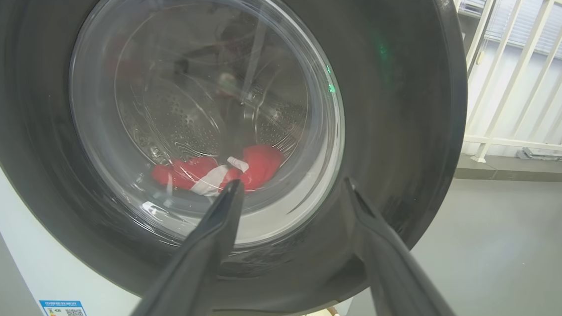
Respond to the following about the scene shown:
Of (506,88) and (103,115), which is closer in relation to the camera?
(103,115)

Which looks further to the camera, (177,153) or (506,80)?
(506,80)

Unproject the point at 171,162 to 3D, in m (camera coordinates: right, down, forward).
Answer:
(-0.181, 0.008, 0.404)

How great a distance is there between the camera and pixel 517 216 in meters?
1.065

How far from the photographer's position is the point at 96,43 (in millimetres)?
281

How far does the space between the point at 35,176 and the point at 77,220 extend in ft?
0.236

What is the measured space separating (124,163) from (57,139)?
0.266ft

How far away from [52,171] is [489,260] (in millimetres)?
1195

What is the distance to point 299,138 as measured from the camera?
374 millimetres

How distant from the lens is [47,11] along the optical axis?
0.232 metres

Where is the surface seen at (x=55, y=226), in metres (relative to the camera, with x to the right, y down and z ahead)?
(-0.289, 0.088, 0.307)

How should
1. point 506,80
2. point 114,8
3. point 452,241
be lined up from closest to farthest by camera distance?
point 114,8 < point 452,241 < point 506,80

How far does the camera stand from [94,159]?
0.327 m

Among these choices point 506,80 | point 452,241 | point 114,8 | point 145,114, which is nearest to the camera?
point 114,8

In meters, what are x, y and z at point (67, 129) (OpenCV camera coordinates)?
(-0.262, -0.035, 0.298)

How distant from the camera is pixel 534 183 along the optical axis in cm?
141.6

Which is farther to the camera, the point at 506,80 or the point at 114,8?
the point at 506,80

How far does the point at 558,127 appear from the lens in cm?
146.8

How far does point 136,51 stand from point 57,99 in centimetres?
10.7

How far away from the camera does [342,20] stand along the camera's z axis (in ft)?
0.828

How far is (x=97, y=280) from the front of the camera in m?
0.395

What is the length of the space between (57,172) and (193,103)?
0.193m

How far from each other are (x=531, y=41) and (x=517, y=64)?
12.9 cm
